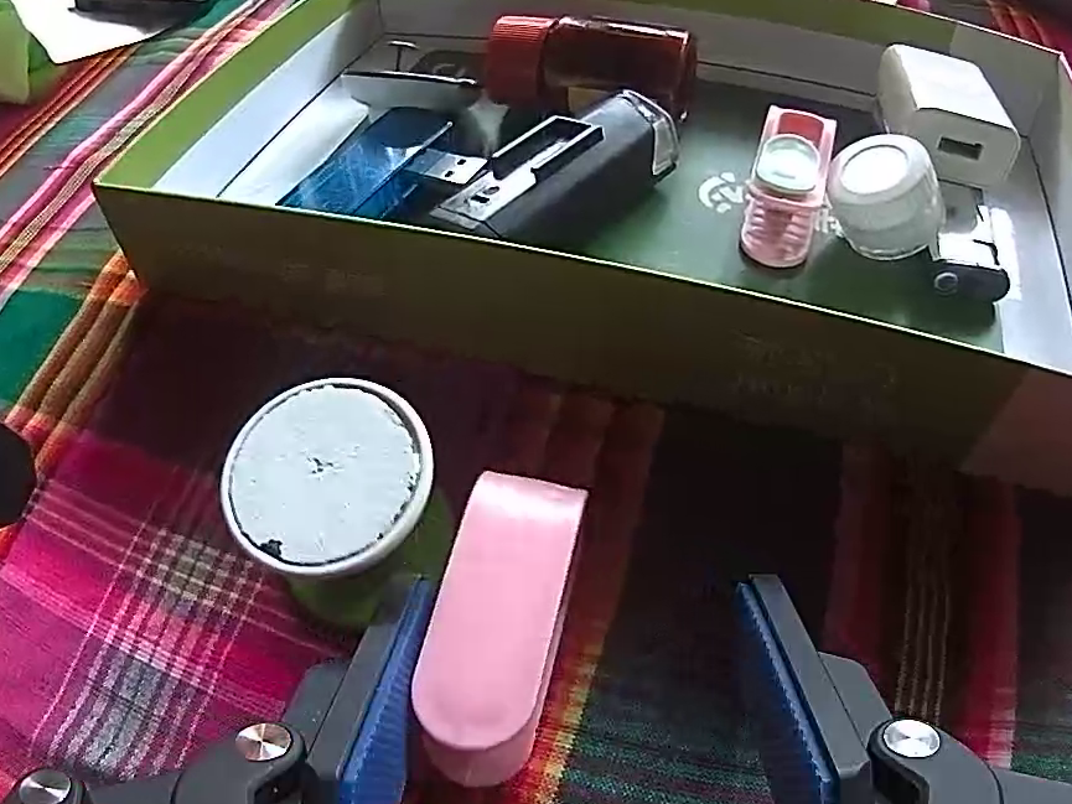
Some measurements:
I want to know how far the white charger at 937,99 is from the pink clip at 503,597. Reply in plain English.
Answer:
~16.0 cm
If I'm looking through this camera, how far away is the white charger at 937,99? Reply in plain English.
Answer:
It's about 16.9 cm away.
What's the actual width across the pink clip at 503,597? Reply in plain English.
Answer:
Looks like 1.8 cm.
What distance is the pink clip at 503,597 from the camera at? Reply in plain English.
Answer:
10.8 cm.
